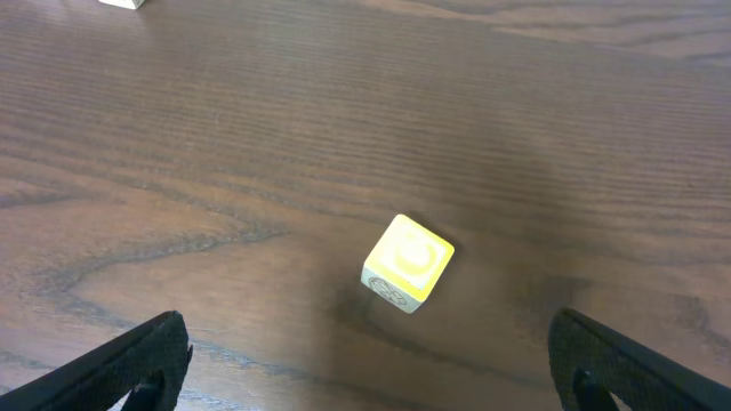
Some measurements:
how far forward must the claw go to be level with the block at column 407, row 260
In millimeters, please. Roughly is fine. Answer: 63 mm
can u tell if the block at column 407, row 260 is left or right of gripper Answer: Right
